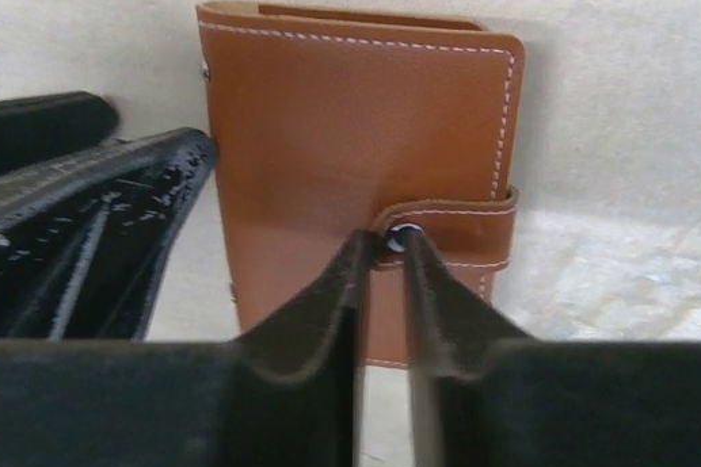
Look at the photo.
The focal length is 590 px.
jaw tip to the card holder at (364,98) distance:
3.7 centimeters
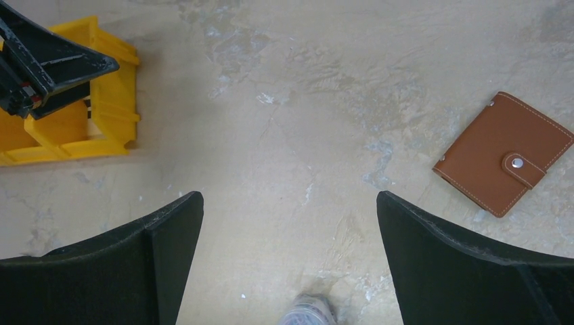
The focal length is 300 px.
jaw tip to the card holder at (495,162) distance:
25.0 centimeters
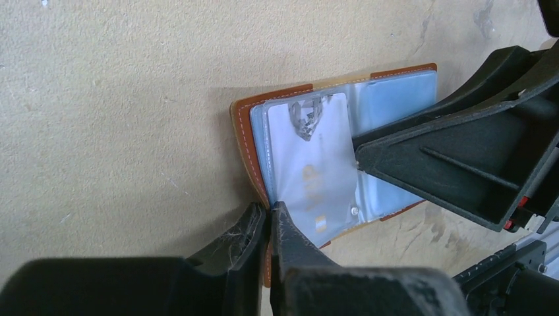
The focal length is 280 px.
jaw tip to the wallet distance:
4.6 centimeters
